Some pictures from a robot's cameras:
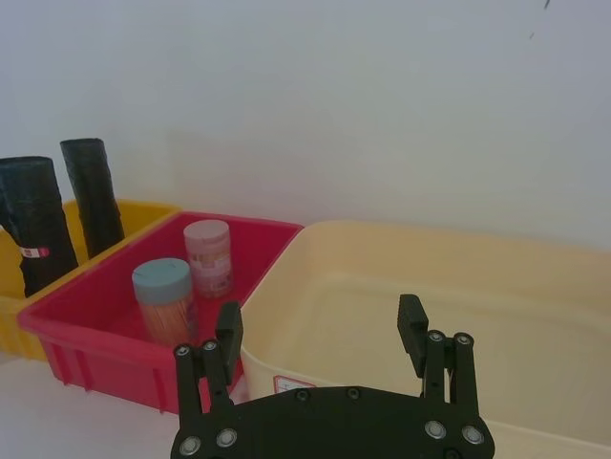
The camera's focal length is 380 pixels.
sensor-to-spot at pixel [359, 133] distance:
0.436 metres
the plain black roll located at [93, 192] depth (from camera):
0.439 metres
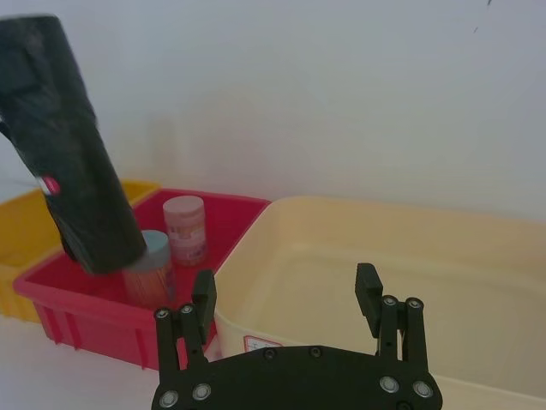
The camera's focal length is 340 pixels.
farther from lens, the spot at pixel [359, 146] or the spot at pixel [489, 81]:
the spot at pixel [359, 146]
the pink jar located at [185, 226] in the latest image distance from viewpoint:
0.397 metres
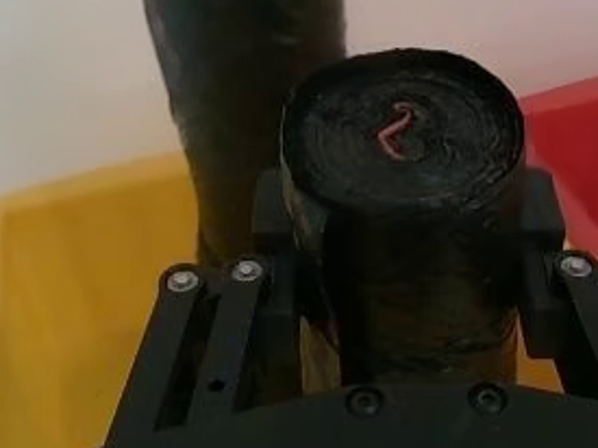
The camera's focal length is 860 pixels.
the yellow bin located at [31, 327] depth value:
0.317 metres
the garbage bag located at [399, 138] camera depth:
0.151 metres
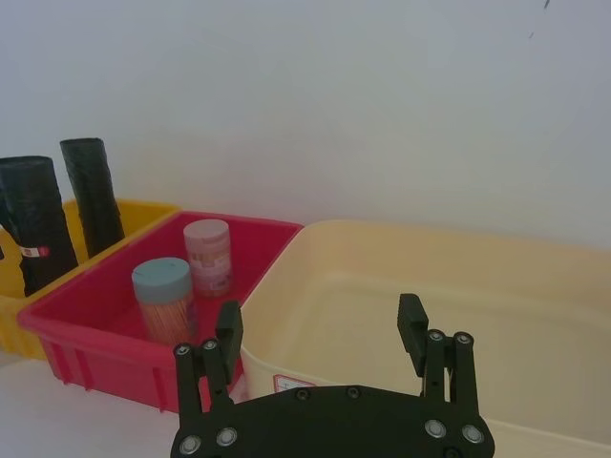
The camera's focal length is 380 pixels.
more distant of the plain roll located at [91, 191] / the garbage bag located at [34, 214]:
the plain roll
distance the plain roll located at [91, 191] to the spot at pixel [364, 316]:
0.345 metres
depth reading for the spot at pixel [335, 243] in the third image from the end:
0.449 metres
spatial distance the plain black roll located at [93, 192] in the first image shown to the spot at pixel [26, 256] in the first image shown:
0.104 metres
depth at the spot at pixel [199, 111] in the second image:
0.493 metres
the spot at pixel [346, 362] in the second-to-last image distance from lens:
0.163 metres
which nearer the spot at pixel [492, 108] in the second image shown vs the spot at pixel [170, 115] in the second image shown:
the spot at pixel [492, 108] in the second image shown
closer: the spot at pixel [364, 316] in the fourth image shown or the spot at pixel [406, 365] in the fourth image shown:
the spot at pixel [406, 365] in the fourth image shown
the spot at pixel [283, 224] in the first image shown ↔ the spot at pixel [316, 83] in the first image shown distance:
0.168 metres
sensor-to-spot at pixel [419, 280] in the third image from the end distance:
0.395 metres
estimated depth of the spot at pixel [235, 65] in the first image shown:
0.458 metres
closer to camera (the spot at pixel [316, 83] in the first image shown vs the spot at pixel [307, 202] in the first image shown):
the spot at pixel [316, 83] in the first image shown
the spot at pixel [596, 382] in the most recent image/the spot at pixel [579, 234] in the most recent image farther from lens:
the spot at pixel [579, 234] in the most recent image
